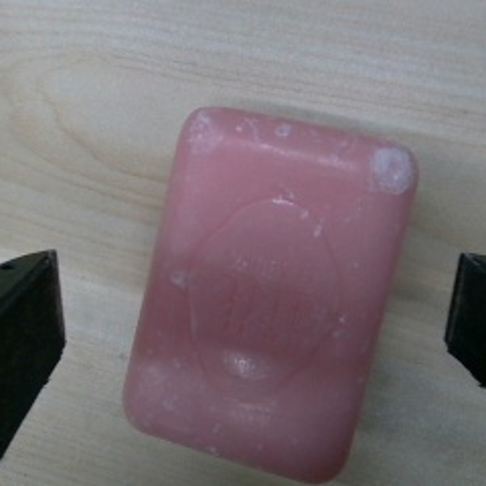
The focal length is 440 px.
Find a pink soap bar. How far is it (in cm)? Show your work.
Pixel: (290, 197)
Opposite edges: (231, 458), (305, 124)
Size in the image = sqrt((305 - 231)**2 + (458 - 124)**2) = 342 px
Real size ~ 7.3 cm
Distance from the camera = focal length * real size / size in the image = 440 * 7.3 / 342 = 9.4 cm
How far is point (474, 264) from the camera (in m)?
0.081
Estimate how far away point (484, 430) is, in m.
0.112
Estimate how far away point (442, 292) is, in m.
0.113
